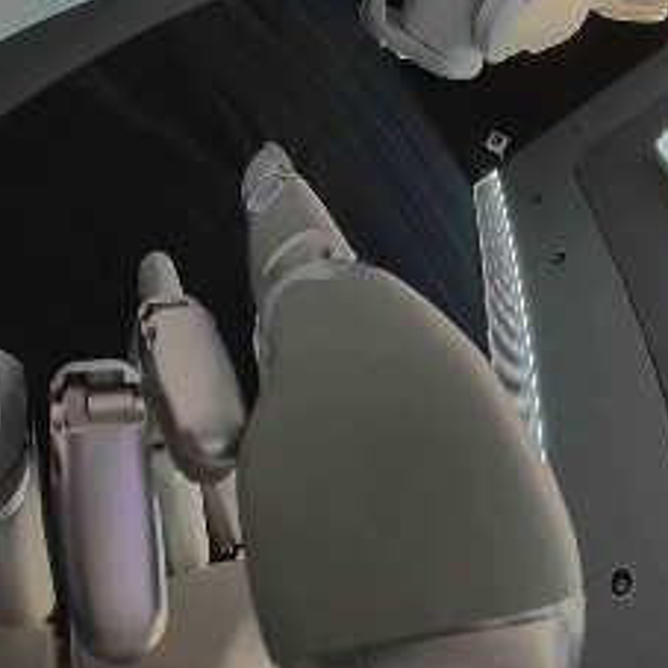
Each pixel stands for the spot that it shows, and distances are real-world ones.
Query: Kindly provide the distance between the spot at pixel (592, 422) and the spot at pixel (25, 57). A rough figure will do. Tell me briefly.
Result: I get 1.8 metres.
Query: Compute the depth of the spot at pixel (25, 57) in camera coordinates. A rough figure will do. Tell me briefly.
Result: Roughly 0.2 metres from the viewpoint.
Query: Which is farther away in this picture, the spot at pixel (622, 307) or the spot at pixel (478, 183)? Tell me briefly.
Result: The spot at pixel (478, 183), I'd say.
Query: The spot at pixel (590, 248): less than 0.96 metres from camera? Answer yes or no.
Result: no
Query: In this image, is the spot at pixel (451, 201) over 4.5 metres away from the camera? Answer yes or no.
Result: no
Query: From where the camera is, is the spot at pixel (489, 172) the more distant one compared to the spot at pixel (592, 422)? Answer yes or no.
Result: yes
